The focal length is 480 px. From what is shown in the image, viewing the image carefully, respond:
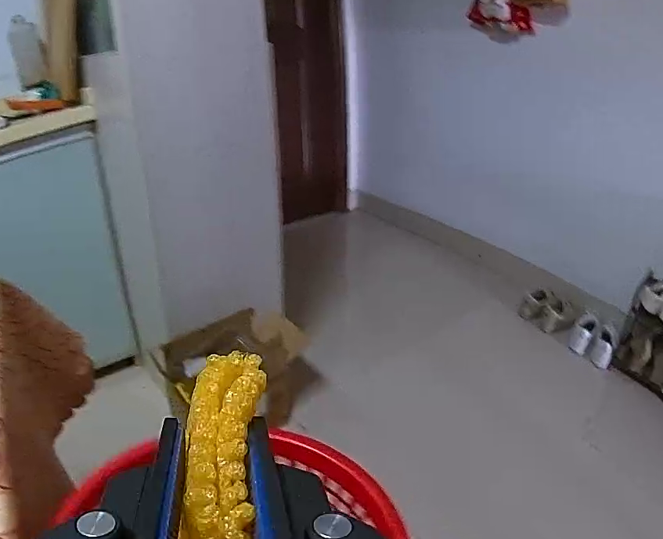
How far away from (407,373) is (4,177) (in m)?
1.18

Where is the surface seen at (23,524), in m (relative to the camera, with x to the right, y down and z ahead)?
(-0.177, 0.153, 0.214)

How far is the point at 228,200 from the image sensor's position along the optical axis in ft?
3.34

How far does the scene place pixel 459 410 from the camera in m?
1.25

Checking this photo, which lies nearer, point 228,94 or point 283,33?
point 228,94

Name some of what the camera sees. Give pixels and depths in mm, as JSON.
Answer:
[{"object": "yellow bumpy foam sheet", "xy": [221, 501], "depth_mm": 90}, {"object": "red basket", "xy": [363, 484], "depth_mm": 265}]

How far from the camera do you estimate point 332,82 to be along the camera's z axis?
217.8cm

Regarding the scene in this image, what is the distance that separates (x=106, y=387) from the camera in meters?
1.25

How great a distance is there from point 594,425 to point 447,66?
1.43 metres

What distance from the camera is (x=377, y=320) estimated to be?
1.61m

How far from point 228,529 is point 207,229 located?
3.162 feet

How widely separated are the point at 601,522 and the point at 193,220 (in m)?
1.18

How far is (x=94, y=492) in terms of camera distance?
0.24 meters

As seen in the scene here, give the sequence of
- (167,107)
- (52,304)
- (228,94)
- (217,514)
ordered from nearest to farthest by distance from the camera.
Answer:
(217,514), (167,107), (228,94), (52,304)

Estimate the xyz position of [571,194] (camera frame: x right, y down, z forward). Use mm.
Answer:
(903, -289, 1624)

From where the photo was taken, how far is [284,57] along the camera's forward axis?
1968mm

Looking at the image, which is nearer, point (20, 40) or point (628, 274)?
point (20, 40)

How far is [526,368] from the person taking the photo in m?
1.41
